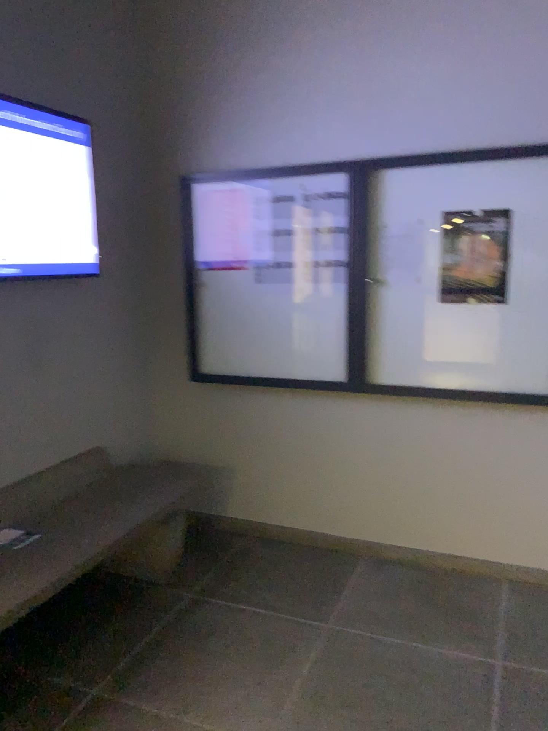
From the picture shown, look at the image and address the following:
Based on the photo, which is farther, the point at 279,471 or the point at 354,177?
the point at 279,471

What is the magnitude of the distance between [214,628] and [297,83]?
256 centimetres

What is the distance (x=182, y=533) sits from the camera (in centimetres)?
315

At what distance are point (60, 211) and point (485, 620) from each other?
8.38 ft

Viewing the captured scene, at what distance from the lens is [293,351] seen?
10.6ft

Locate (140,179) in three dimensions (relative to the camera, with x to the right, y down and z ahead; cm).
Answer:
(-73, -98, 334)

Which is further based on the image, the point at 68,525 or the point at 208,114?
the point at 208,114

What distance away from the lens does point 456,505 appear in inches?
118

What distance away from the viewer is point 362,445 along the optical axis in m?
3.14

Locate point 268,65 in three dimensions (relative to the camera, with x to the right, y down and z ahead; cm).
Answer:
(-2, -146, 304)

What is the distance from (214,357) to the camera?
342 centimetres

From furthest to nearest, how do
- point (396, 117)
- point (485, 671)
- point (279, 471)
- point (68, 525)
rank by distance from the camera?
point (279, 471), point (396, 117), point (68, 525), point (485, 671)

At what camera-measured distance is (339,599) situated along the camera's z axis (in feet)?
9.07

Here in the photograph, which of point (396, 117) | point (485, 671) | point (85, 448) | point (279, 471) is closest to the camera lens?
point (485, 671)

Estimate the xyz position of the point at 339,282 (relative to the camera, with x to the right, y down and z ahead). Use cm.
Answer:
(34, -38, 306)

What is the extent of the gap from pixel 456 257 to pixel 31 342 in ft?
6.42

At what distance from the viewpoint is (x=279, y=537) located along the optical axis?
3.37 meters

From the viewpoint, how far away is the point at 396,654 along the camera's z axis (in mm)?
2383

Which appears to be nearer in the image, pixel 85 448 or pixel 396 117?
pixel 396 117

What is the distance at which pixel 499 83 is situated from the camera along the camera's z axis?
104 inches

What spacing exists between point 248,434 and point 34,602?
1.58 meters

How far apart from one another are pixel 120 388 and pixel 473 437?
1.84 m

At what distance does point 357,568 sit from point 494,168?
2.01 metres
